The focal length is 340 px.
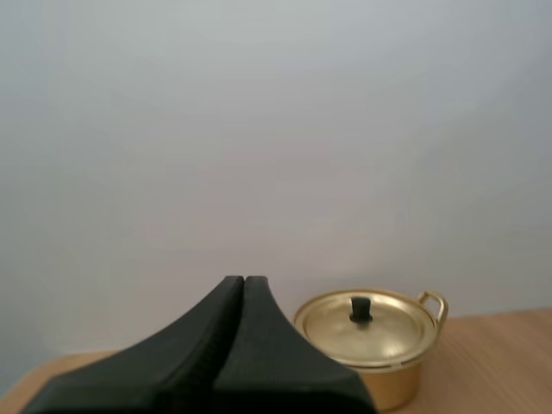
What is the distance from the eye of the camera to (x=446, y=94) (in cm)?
46.1

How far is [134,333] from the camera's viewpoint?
0.521 meters

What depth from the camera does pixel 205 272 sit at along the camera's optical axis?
50.2cm

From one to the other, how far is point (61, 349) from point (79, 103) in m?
0.378

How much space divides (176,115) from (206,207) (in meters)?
0.132

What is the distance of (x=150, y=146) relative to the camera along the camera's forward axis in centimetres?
45.4

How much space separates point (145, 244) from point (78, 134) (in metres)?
0.175

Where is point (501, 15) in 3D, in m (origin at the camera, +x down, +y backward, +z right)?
(-0.253, -0.441, 0.291)

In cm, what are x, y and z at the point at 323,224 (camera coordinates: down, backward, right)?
(2.7, -49.5, 6.1)

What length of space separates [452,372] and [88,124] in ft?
1.845

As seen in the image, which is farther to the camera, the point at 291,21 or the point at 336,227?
the point at 336,227

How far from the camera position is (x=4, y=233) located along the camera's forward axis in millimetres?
473

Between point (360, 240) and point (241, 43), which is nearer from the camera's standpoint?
point (241, 43)

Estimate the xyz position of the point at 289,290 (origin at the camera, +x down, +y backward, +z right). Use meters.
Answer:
(0.129, -0.516, 0.011)

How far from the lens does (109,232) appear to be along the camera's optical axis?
481 mm

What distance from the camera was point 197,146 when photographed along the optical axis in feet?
1.500

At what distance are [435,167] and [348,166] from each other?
0.420 feet

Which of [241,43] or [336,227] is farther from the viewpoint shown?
[336,227]

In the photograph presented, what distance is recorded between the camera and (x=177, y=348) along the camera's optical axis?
0.067 m

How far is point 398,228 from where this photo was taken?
501 millimetres

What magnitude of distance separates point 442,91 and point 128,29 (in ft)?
1.379
